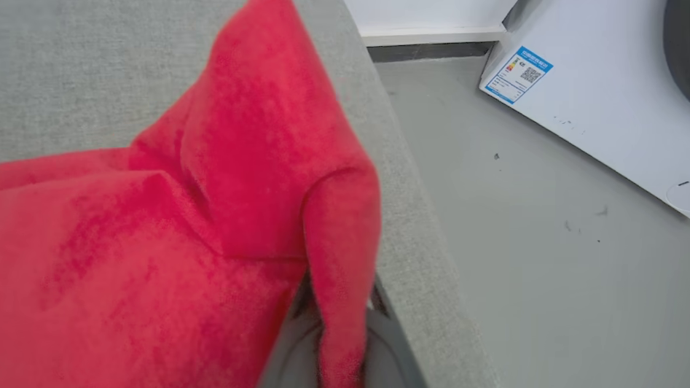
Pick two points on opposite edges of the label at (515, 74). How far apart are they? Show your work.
Actual size ≈ 7.5 cm
Endpoints: (505, 63), (529, 88)
Size in pixels = √((529 - 505)² + (88 - 63)²) = 35 px
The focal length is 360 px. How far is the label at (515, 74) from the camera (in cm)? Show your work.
Depth = focal length × actual size / size in pixels = 360 × 7.5 / 35 = 77.1 cm
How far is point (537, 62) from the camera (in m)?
0.69
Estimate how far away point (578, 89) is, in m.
0.69
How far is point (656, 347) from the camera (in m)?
0.67
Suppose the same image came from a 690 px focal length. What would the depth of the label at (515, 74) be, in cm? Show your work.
Depth = focal length × actual size / size in pixels = 690 × 7.5 / 35 = 147.9 cm
